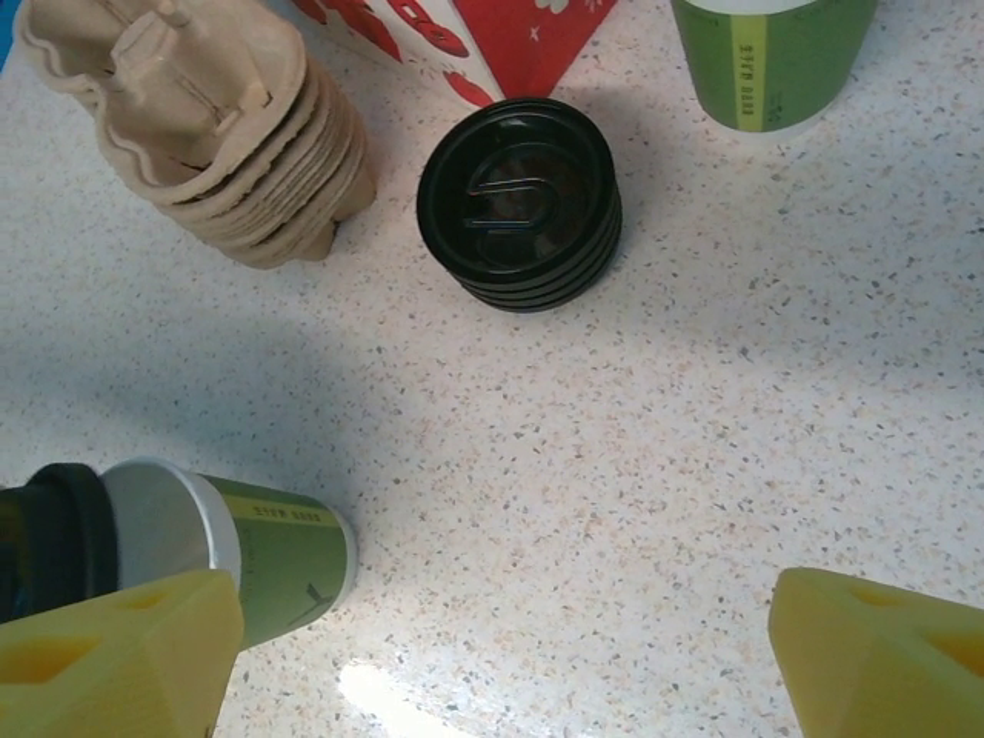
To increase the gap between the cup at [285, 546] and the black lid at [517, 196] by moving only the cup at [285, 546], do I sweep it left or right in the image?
left
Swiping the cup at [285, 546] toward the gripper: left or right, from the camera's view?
right
